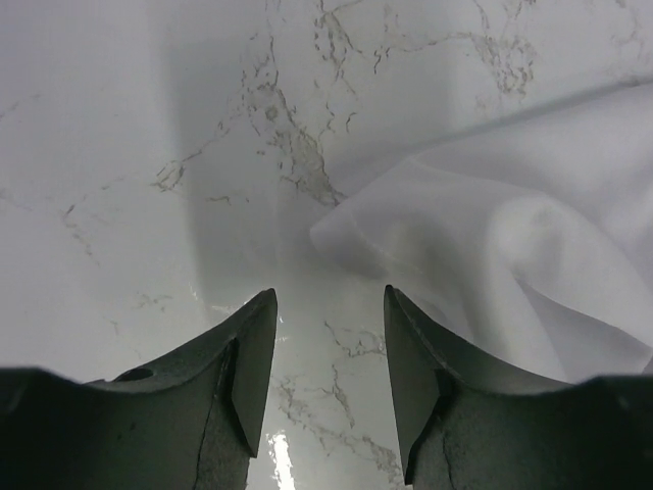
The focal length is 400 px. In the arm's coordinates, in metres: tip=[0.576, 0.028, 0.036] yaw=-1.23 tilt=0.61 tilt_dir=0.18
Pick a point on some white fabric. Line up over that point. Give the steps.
White fabric: at (513, 229)
Going straight down, the gripper lands at: (324, 281)
Gap right in the picture ≈ 0.052 m
Gap up in the picture ≈ 0.031 m
Picture right, in the arm's axes = (cos(yaw), sin(yaw)) = (cos(-1.23), sin(-1.23)) = (0.334, -0.942)
Picture up, in the arm's axes = (-sin(yaw), cos(yaw)) = (0.942, 0.334)
Move = gap right * picture right + gap up * picture up = 0.052 * (0.334, -0.942) + 0.031 * (0.942, 0.334) = (0.047, -0.039) m
Goal = tip + move = (0.576, 0.028) + (0.047, -0.039) = (0.623, -0.011) m
Length of the move = sqrt(0.047^2 + (-0.039)^2) = 0.061 m
Already lined up (within 0.02 m)? 0.061 >= 0.02, so no
